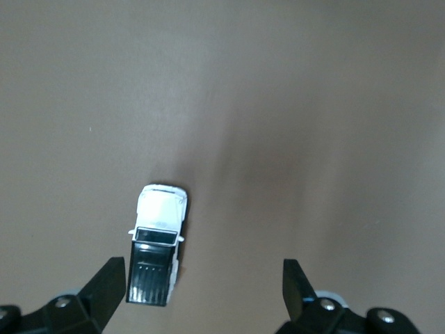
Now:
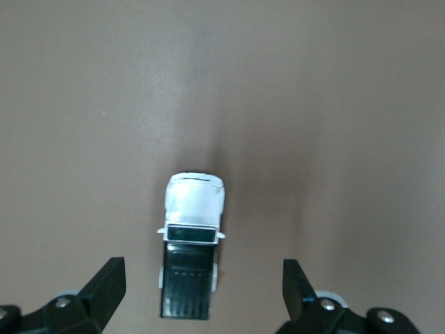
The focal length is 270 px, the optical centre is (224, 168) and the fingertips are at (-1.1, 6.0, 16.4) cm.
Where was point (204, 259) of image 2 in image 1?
[164, 257]
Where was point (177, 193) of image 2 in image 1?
[147, 202]
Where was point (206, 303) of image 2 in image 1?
[165, 293]
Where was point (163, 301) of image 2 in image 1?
[129, 289]
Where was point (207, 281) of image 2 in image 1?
[166, 275]
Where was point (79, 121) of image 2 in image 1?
[69, 134]
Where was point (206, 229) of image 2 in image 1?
[169, 233]
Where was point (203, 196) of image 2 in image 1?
[168, 206]
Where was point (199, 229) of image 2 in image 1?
[162, 233]
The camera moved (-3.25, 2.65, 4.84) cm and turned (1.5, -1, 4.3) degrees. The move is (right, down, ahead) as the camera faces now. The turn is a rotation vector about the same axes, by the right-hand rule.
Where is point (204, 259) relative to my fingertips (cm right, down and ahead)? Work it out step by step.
Match in image 1: (164, 257)
Lens distortion: small
Without the rotation = (164, 257) rotated by (-1.5, 1, -4.3) degrees = (176, 269)
Disparity in x = 176 - 204 = -28 px
Pixels from centre = 176 - 224 = -48 px
Depth = (focal length × move right - pixels from centre × move ahead) / disparity = (270 × (-3.25) - (-48) × 4.84) / (-28) = (-877.5 - (-232.32)) / (-28) = -645.18 / (-28) = 23.0 cm
Right of the camera = (x - centre x) × depth / focal length = (204 - 224) × 23.0 / 270 = -1.7 cm
Down from the camera = (y - centre y) × depth / focal length = (259 - 168) × 23.0 / 270 = 7.8 cm
From the fingertips = (right, down, depth) - fingertips = (-1.7, 7.8, 23.0) - (-1.1, 6.0, 16.4) = (-0.6, 1.8, 6.6) cm
Would the fingertips close on that exact spot? no
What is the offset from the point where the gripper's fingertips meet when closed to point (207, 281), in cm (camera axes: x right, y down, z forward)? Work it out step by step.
Match in image 1: (166, 275)
Lens distortion: small
Without the rotation = (166, 275) rotated by (-1.5, 1, -4.3) degrees = (179, 287)
Disparity in x = 179 - 207 = -28 px
Pixels from centre = 179 - 224 = -45 px
Depth = (focal length × move right - pixels from centre × move ahead) / disparity = (270 × (-3.25) - (-45) × 4.84) / (-28) = (-877.5 - (-217.8)) / (-28) = -659.7 / (-28) = 23.6 cm
Right of the camera = (x - centre x) × depth / focal length = (207 - 224) × 23.6 / 270 = -1.5 cm
Down from the camera = (y - centre y) × depth / focal length = (281 - 168) × 23.6 / 270 = 9.9 cm
From the fingertips = (right, down, depth) - fingertips = (-1.5, 9.9, 23.6) - (-1.1, 6.0, 16.4) = (-0.4, 3.9, 7.2) cm
Would the fingertips close on that exact spot? no
